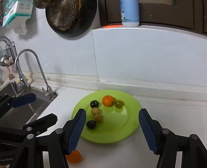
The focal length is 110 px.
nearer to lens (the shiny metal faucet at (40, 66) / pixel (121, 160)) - Pixel (121, 160).
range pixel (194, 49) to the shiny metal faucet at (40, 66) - 579 millimetres.
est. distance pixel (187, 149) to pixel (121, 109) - 294 millimetres.
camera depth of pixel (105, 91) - 409 millimetres.
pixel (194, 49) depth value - 231 millimetres.
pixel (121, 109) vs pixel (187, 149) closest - Pixel (187, 149).
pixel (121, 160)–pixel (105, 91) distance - 259 millimetres.
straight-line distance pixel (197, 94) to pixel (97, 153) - 409 millimetres.
